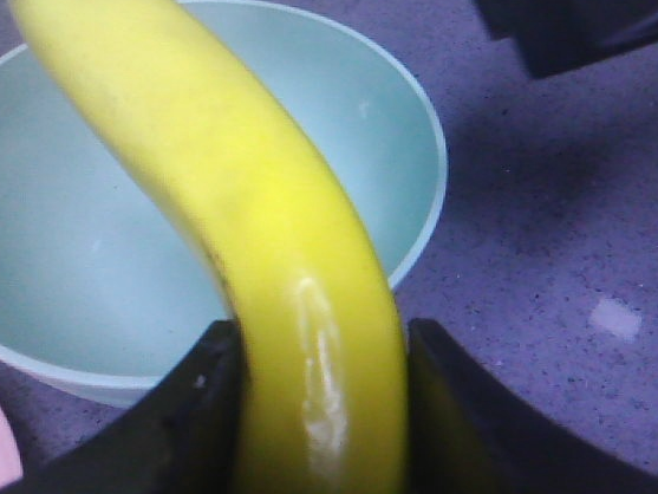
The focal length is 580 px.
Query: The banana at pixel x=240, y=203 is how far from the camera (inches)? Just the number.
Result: 4.7
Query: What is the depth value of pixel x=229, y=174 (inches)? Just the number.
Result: 4.8
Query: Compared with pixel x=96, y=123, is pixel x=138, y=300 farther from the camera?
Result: Yes
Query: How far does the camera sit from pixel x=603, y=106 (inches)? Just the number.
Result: 15.9
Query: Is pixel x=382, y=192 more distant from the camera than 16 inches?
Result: No
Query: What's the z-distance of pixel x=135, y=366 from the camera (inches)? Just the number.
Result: 9.7
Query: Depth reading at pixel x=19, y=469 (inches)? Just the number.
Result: 8.5
